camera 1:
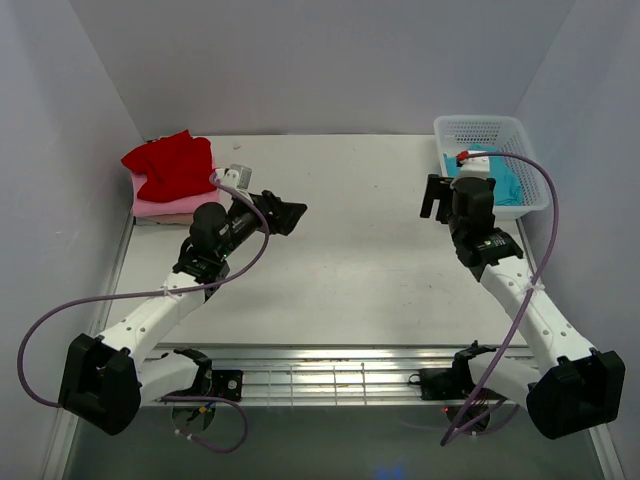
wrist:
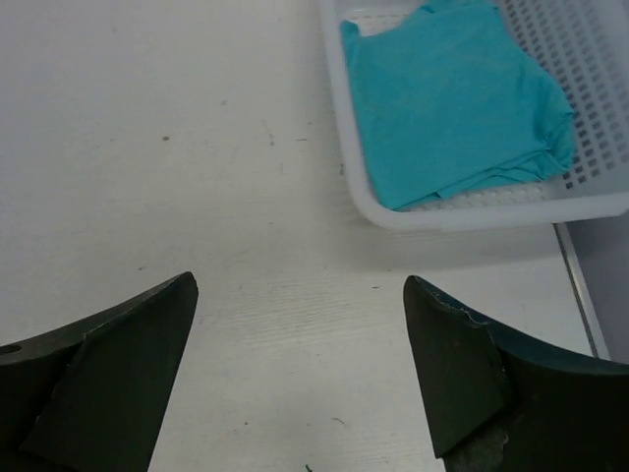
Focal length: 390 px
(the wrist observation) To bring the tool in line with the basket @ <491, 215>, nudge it right.
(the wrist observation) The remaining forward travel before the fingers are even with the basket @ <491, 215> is 4.3 inches.
